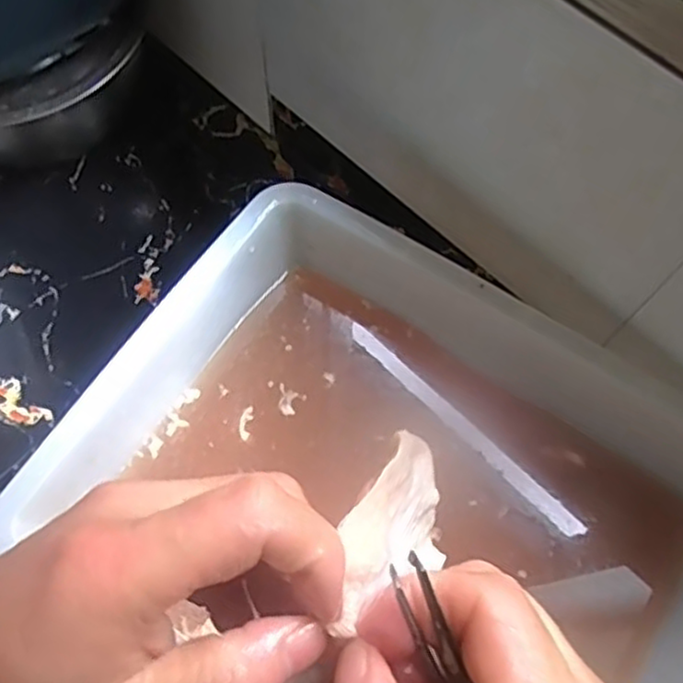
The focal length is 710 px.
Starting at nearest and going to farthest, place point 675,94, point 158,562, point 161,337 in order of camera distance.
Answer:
point 158,562 → point 675,94 → point 161,337

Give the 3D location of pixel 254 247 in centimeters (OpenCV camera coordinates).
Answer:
(-7.2, -7.8, 58.5)

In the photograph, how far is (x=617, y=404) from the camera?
22.84 inches

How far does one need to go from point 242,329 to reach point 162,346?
0.094 m

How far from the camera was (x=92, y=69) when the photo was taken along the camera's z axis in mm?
613

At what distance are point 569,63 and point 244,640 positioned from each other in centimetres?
37.0

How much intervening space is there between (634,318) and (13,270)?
0.567m

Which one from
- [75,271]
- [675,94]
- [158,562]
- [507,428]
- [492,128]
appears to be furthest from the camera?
[75,271]

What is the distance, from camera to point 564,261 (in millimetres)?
547

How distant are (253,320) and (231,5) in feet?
0.918

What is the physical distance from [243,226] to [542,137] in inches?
9.51

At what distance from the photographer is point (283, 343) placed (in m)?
0.628

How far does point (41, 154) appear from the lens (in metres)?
0.698

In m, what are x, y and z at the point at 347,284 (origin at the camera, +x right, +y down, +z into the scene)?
(0.005, -0.052, 0.646)

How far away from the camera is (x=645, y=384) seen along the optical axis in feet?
1.865

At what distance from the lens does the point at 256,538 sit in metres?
0.171

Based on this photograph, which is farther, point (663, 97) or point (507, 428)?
point (507, 428)

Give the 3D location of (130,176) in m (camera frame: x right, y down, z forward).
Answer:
(-0.218, -0.170, 0.729)

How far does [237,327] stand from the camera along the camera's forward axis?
2.060 ft

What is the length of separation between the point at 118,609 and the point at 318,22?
20.76 inches

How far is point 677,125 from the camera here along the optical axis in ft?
1.287

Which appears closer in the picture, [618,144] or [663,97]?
[663,97]

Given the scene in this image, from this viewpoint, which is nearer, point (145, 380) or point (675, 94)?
point (675, 94)
